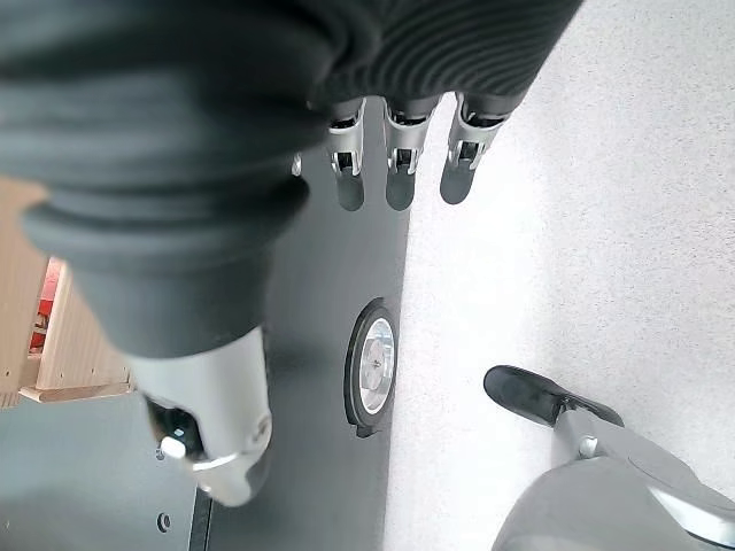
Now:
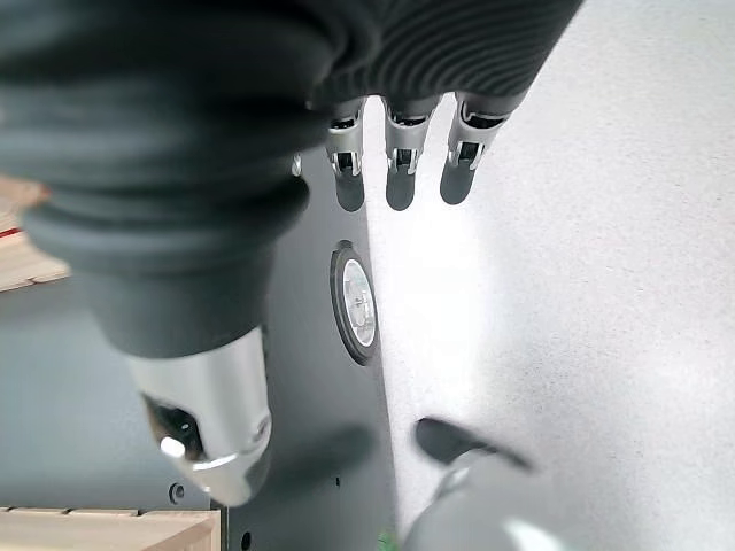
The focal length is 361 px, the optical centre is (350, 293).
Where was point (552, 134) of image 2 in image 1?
[647, 213]
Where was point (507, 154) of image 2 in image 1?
[584, 224]
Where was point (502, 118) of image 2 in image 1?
on the gripper
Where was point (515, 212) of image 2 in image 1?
[573, 297]
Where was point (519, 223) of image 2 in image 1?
[575, 311]
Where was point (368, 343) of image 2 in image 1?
[375, 410]
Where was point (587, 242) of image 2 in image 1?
[647, 355]
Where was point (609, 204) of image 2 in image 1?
[687, 318]
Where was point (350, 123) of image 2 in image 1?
on the gripper
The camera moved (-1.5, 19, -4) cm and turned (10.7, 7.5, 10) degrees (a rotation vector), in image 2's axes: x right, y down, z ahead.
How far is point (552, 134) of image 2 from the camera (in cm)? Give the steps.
Same point in image 1: (647, 213)
Lens distortion: small
With the camera's turn undone = (647, 213) rotated by (-10.7, -7.5, -10) degrees = (557, 245)
Parallax in y = 245 − 134 = 111 px
Pixels from centre = 245 − 293 = -48 px
Depth = (focal length × move down − pixels from centre × move ahead) ÷ parallax = (361 × 19 − (-48) × (-4)) ÷ 111 = (6859 − 192) ÷ 111 = 6667 ÷ 111 = 60.1 cm
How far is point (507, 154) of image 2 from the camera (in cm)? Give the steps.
Same point in image 1: (584, 224)
Lens distortion: small
With the camera's turn undone = (584, 224) rotated by (-10.7, -7.5, -10) degrees = (509, 262)
Parallax in y = 262 − 154 = 108 px
Pixels from centre = 262 − 293 = -31 px
Depth = (focal length × move down − pixels from centre × move ahead) ÷ parallax = (361 × 19 − (-31) × (-4)) ÷ 108 = (6859 − 124) ÷ 108 = 6735 ÷ 108 = 62.4 cm
